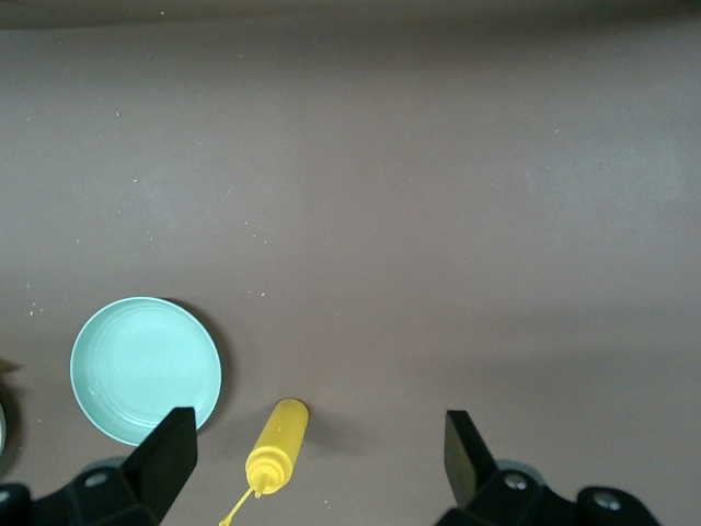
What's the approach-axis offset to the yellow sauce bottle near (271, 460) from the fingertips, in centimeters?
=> Approx. 24.1 centimeters.
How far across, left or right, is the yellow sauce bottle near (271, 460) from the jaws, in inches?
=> 2.7 inches to the left.
